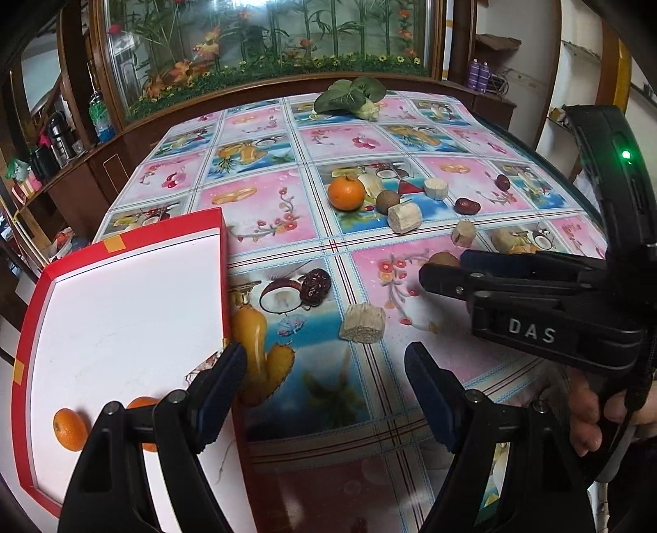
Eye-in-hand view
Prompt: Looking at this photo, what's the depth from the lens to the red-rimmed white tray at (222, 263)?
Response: roughly 16.8 centimeters

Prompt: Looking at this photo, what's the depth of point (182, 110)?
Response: roughly 88.9 centimeters

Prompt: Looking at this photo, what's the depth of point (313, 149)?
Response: roughly 32.5 centimeters

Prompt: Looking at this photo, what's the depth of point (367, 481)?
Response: roughly 10.2 centimeters

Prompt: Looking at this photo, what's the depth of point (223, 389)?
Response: roughly 8.5 centimeters

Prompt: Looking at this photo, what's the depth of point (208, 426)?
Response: roughly 6.7 centimeters

